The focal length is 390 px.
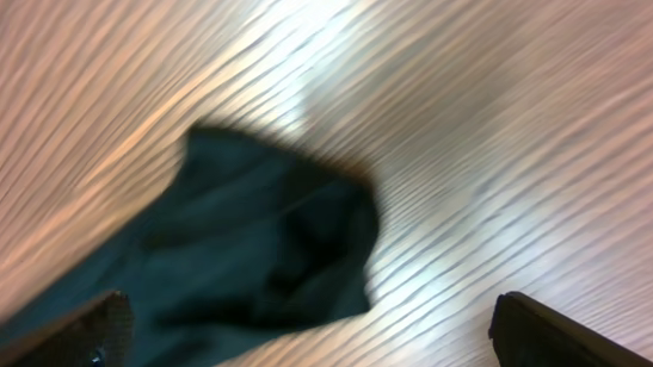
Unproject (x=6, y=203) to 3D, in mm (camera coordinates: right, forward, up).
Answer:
(-241, 280, -15)

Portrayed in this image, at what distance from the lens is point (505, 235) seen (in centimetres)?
25.1

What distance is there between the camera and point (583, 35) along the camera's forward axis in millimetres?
209

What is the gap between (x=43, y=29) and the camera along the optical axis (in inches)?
9.27

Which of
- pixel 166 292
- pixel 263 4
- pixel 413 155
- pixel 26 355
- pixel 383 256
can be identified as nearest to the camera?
pixel 26 355

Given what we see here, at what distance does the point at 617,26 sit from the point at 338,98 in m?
0.15

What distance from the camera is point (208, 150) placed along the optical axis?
0.820 feet

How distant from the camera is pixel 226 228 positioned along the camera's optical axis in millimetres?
268

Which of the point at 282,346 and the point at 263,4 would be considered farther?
the point at 282,346

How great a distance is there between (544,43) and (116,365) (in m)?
0.24

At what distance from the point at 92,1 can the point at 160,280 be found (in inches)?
7.69

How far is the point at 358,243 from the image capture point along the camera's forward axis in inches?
10.34

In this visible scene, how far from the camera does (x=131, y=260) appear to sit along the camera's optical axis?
28.3 centimetres

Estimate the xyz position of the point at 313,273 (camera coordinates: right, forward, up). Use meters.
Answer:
(-0.009, 0.273, -0.063)

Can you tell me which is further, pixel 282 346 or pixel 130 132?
pixel 282 346

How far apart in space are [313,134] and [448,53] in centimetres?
9.1

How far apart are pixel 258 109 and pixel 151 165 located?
86 mm

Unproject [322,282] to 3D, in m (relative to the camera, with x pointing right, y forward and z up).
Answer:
(-0.003, 0.274, -0.070)

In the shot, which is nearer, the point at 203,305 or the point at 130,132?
the point at 130,132

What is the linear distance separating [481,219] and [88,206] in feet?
0.89

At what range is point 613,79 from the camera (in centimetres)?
21.5

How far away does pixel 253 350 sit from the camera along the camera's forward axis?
301 mm

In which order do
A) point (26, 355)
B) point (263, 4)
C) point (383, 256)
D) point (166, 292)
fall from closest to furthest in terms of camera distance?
point (26, 355) → point (263, 4) → point (383, 256) → point (166, 292)
